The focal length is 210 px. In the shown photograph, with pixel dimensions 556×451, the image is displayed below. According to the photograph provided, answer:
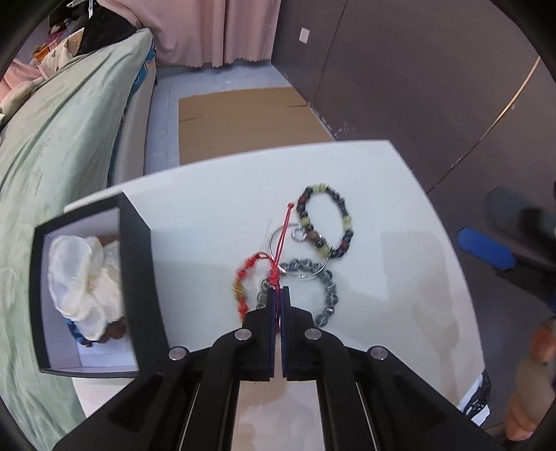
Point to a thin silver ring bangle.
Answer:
[298,253]

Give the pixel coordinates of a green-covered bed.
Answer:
(52, 156)

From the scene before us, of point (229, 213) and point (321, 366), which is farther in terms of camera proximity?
point (229, 213)

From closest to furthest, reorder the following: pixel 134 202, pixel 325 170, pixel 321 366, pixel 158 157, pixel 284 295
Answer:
pixel 321 366 < pixel 284 295 < pixel 134 202 < pixel 325 170 < pixel 158 157

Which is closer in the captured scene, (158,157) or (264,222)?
(264,222)

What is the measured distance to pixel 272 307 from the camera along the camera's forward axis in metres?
0.101

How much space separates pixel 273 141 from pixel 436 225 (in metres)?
0.779

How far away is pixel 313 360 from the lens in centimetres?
6.9

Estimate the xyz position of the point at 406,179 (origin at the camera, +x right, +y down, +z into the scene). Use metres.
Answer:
(0.170, -0.077, 0.238)

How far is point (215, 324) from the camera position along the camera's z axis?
0.480ft

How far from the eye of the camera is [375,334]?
159mm

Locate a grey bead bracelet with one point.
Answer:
(328,293)

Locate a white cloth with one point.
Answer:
(80, 273)

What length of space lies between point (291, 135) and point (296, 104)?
0.960ft

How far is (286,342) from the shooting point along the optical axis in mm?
78

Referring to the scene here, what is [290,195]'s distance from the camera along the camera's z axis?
201mm

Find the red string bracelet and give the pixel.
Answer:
[248, 277]

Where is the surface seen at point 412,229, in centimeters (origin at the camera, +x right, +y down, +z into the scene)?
(15.3, -0.9, 20.8)

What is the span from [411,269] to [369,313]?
7.1 centimetres

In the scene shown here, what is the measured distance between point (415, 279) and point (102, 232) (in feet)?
0.949

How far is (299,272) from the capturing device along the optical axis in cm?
17.3

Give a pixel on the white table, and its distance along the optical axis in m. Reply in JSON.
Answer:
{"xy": [208, 207], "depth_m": 0.184}

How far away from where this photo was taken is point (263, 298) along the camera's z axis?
0.159 meters
